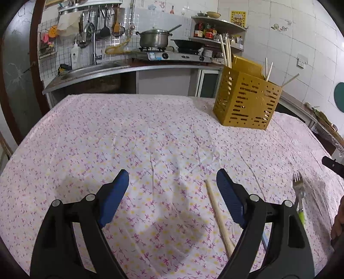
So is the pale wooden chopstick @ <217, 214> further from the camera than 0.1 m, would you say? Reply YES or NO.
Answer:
YES
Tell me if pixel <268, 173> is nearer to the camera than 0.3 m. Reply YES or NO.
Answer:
YES
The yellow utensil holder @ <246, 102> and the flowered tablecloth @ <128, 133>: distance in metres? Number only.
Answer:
0.254
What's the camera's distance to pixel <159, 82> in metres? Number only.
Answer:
0.970
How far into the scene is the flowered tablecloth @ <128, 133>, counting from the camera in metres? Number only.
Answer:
0.226
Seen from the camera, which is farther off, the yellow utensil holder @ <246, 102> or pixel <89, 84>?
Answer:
pixel <89, 84>
